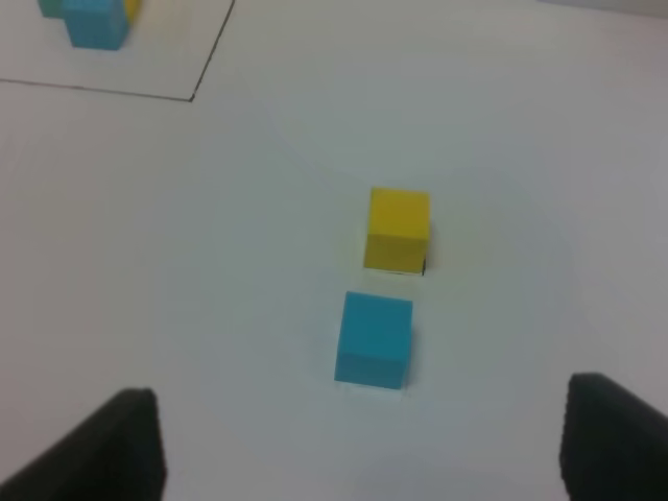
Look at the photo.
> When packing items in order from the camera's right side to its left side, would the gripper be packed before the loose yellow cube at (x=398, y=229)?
No
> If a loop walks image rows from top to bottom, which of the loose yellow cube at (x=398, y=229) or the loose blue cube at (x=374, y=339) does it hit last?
The loose blue cube
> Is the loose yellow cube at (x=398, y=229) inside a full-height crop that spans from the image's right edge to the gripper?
Yes
